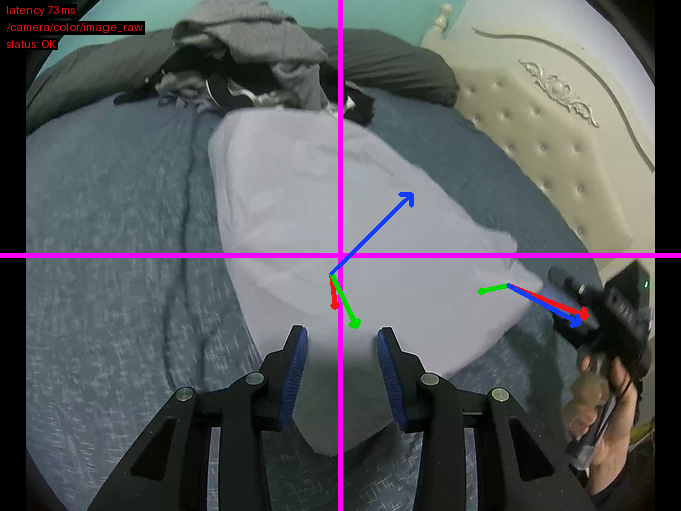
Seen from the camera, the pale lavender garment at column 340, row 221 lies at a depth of 16.6 centimeters.
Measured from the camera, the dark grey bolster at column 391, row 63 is 59.4 centimeters away.
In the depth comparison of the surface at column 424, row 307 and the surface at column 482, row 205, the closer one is the surface at column 424, row 307.
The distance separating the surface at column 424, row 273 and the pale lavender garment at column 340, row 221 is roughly 6.9 centimeters.
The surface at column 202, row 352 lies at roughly 15.3 centimeters from the camera.
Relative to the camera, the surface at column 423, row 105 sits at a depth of 68.8 centimeters.
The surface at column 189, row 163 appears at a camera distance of 26.2 centimeters.
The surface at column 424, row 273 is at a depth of 16.3 centimeters.
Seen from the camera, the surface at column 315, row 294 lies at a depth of 14.4 centimeters.
